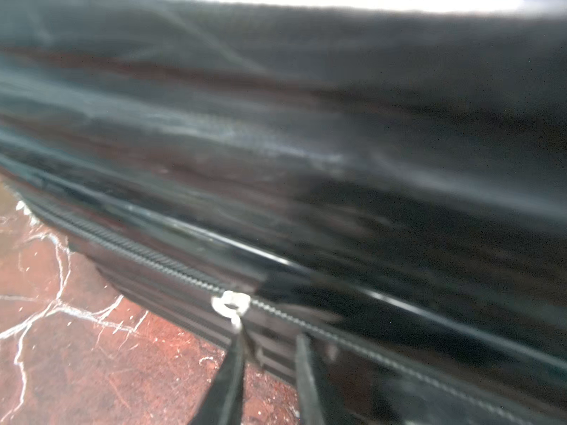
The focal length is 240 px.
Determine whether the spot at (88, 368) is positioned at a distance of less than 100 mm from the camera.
no
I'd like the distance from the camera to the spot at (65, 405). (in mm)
147 mm
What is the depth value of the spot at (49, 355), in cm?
16.7 cm
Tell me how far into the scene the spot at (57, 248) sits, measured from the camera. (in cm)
23.7 cm
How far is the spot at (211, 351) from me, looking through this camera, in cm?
17.1 cm
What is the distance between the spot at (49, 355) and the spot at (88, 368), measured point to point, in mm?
36 mm
